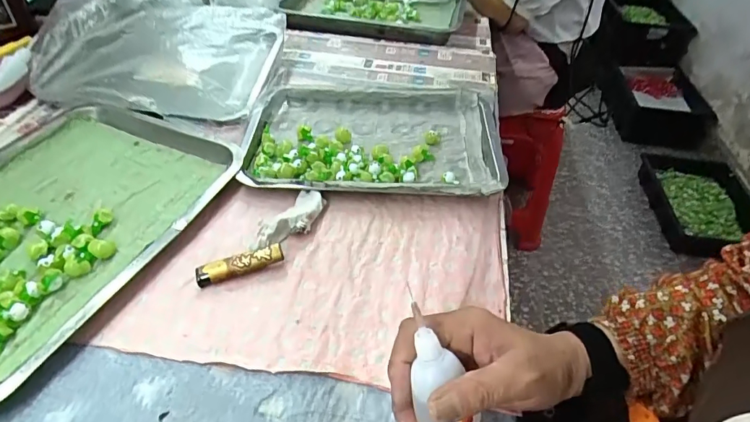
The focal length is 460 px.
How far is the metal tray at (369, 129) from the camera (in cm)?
56.5
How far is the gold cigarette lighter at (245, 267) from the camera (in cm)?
42.6
